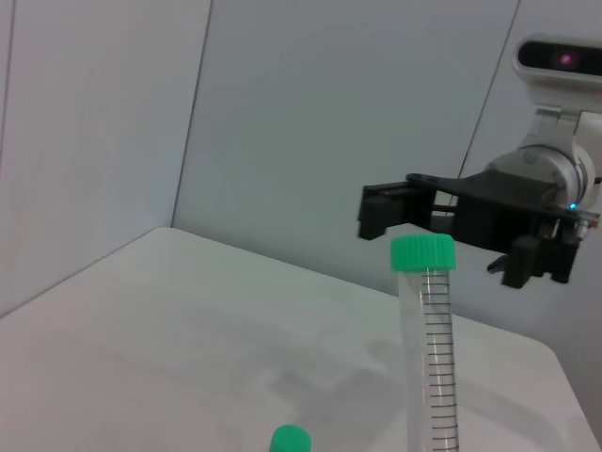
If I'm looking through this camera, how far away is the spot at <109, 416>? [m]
0.446 meters from the camera.
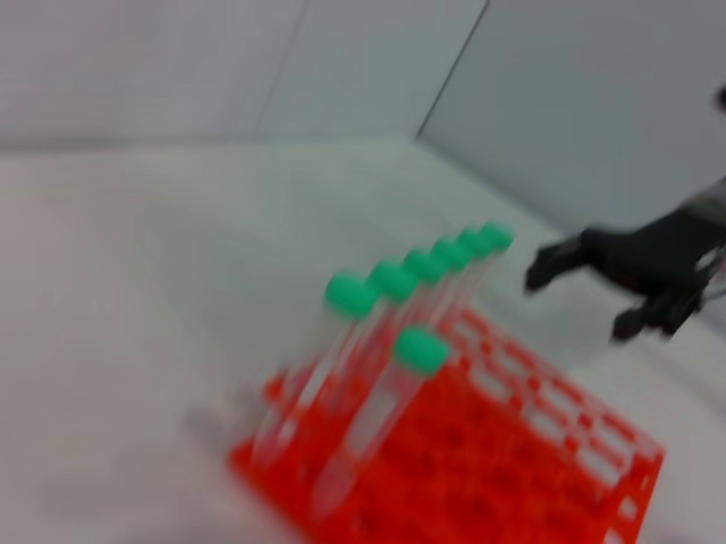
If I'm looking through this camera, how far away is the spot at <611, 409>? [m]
0.566 meters from the camera.
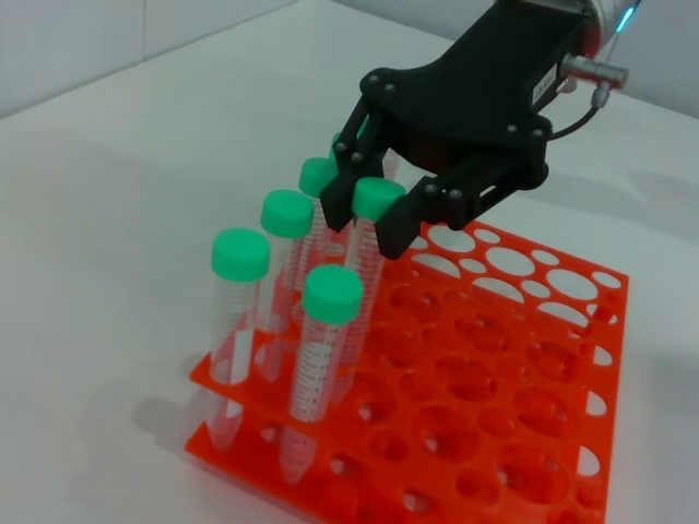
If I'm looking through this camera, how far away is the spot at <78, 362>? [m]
0.336 meters from the camera.
